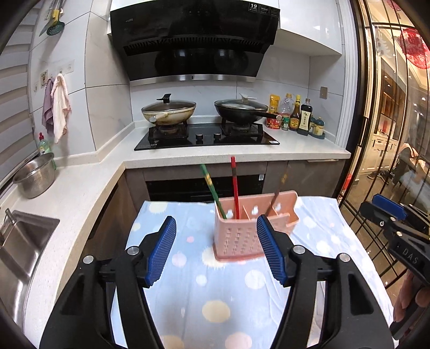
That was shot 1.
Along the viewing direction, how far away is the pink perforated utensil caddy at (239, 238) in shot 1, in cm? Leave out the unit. 30.7
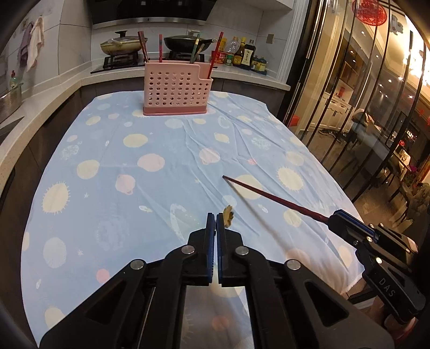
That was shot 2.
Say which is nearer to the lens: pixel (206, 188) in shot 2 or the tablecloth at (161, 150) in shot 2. pixel (206, 188) in shot 2
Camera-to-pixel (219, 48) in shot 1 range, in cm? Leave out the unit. 80.5
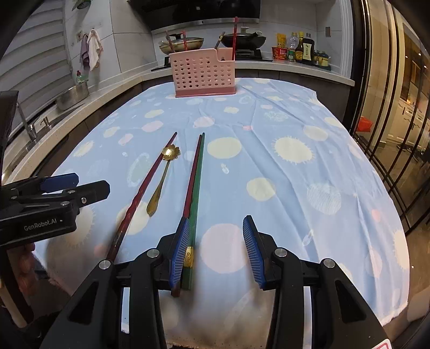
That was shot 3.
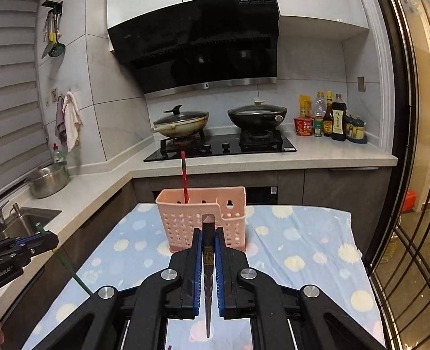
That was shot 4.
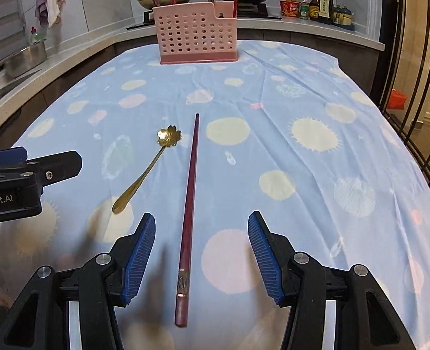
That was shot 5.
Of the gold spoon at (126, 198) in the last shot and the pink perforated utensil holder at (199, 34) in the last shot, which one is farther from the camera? pink perforated utensil holder
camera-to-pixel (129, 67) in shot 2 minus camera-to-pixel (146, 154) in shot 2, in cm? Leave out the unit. 37.8
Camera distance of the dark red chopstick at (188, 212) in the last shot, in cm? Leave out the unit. 16.9
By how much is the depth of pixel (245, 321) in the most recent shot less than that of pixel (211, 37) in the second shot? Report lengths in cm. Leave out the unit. 94.4
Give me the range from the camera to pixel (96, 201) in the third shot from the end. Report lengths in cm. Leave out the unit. 12.5
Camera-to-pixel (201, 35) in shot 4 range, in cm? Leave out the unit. 85.5
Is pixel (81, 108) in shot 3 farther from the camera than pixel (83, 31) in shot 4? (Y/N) N.
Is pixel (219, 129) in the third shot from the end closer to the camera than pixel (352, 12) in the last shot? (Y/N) Y.
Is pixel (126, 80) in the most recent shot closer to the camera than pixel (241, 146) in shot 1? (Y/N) Y.
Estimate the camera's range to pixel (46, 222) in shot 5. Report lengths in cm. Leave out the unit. 15.8
